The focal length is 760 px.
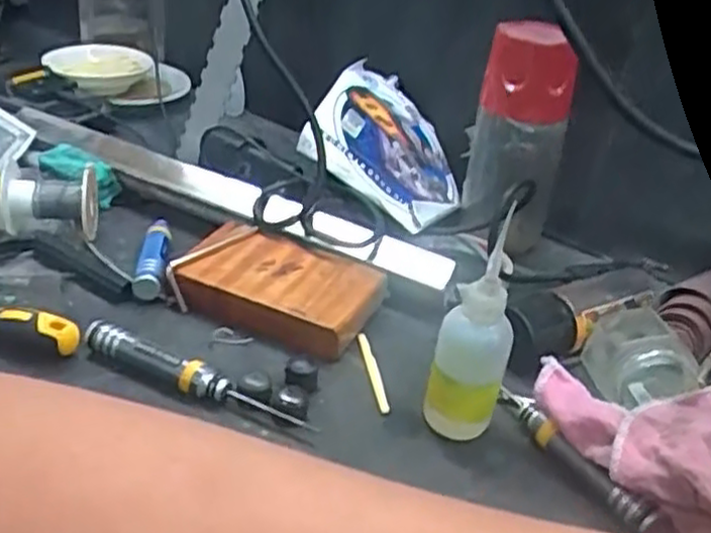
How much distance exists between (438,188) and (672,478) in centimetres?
32.1

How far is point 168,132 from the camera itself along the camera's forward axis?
73.7 centimetres

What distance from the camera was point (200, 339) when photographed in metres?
0.461

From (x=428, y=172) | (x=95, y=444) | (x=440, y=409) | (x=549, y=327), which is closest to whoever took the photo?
(x=95, y=444)

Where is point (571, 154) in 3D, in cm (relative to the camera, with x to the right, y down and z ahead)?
(16.0, -8.3, 56.4)

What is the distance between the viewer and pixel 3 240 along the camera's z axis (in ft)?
1.615

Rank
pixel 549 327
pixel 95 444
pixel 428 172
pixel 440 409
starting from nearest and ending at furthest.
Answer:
pixel 95 444, pixel 440 409, pixel 549 327, pixel 428 172

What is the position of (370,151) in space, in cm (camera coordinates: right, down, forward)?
(1.1, -8.6, 56.9)

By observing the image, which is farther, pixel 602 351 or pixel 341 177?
pixel 341 177

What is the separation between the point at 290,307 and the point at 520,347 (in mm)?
138

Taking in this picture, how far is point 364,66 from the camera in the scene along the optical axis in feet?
2.108

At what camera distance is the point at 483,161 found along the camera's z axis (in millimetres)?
584

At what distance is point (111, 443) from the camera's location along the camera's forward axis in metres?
0.175

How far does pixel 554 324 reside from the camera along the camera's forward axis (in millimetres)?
459

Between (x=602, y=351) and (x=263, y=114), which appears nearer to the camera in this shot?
(x=602, y=351)

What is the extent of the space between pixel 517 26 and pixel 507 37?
0.055 feet

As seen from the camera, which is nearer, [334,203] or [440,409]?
[440,409]

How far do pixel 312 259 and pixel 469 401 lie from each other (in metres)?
0.152

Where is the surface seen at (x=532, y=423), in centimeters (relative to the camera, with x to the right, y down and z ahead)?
(9.6, 8.5, 41.1)

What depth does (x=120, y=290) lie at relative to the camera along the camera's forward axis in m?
0.481

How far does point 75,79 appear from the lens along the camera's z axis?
2.309 feet

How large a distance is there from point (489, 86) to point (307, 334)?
0.776 feet

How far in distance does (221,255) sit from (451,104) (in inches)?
11.07
